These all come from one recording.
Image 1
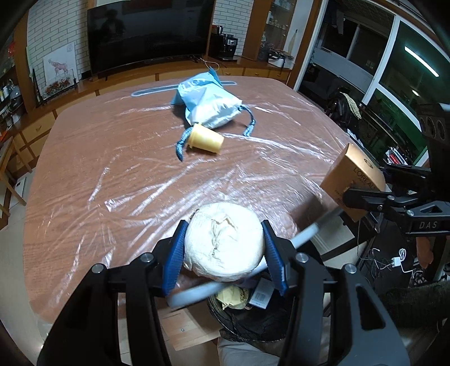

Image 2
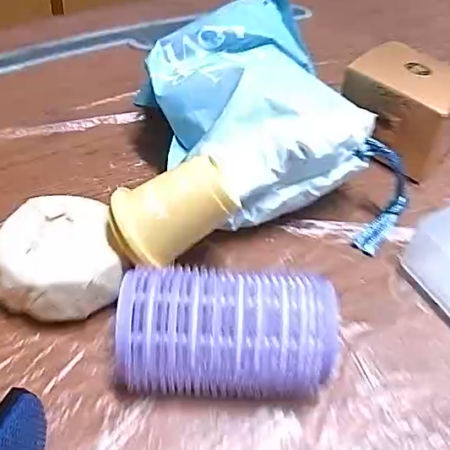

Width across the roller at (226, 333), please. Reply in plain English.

Something like 43 millimetres.

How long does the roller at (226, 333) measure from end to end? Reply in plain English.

Estimated 72 millimetres.

